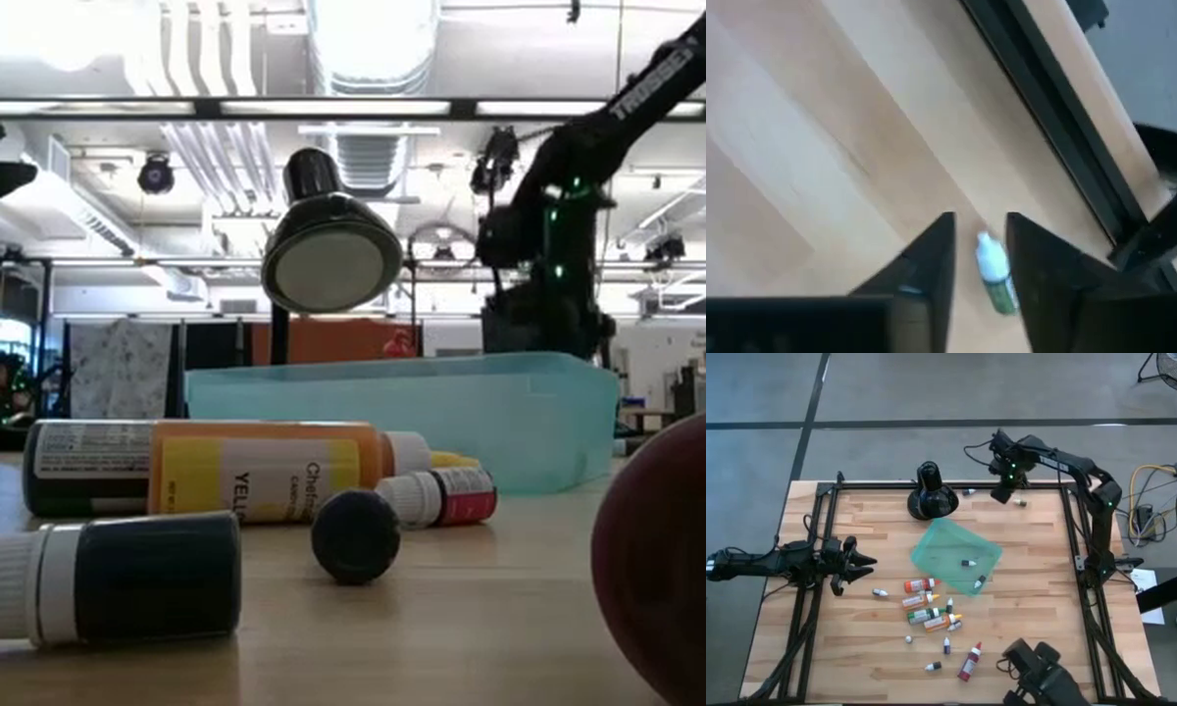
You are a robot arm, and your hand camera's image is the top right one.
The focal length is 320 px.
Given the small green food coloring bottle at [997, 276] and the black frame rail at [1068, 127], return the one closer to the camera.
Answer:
The black frame rail is closer to the camera.
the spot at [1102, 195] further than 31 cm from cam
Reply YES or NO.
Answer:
NO
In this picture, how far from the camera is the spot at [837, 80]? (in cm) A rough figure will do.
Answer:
Roughly 16 cm from the viewpoint.
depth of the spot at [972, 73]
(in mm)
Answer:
Its depth is about 163 mm.
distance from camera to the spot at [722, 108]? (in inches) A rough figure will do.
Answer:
That's 7 in.
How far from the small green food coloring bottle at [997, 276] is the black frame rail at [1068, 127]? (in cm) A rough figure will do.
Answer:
roughly 9 cm
